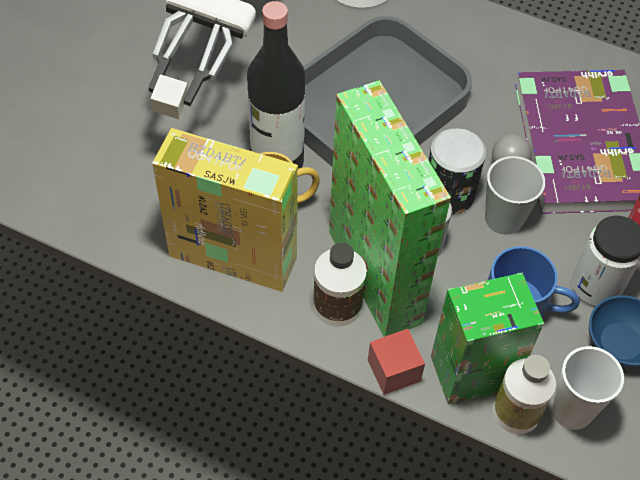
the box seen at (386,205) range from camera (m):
1.2
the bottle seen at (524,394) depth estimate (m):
1.2
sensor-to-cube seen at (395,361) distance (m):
1.3
